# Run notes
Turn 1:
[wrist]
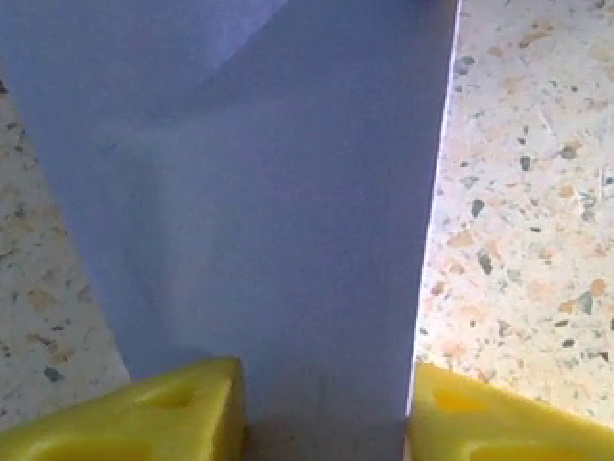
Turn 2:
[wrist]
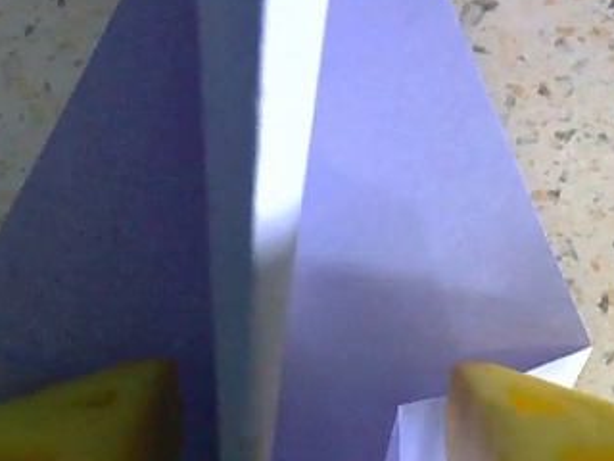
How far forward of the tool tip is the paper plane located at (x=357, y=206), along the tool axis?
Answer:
0.8 inches
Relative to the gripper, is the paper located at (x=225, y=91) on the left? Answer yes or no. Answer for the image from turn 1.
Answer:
Yes
